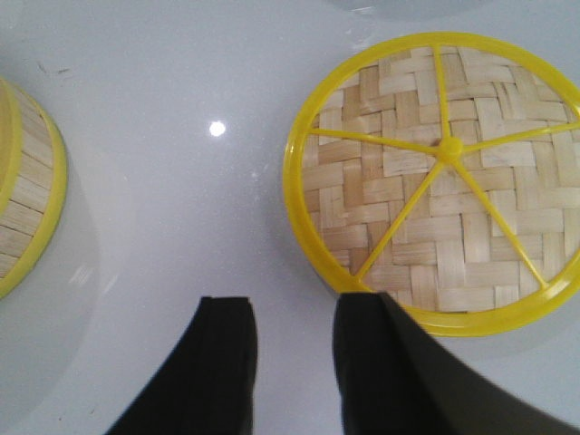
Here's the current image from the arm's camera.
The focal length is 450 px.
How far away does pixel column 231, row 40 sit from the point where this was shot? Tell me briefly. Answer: Looks like 38.6 centimetres.
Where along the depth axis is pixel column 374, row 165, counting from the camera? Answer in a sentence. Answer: That's 29.8 centimetres.
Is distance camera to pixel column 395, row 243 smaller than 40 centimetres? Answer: yep
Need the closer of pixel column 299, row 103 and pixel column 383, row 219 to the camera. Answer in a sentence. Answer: That's pixel column 383, row 219.
